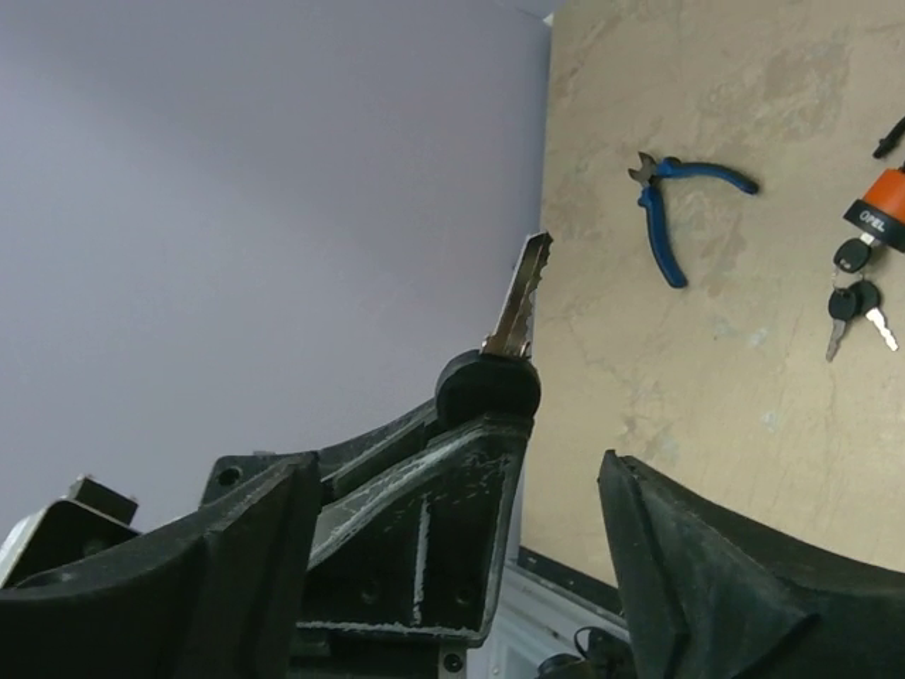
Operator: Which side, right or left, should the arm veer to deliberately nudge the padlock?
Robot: right
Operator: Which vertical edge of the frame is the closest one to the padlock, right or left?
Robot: right
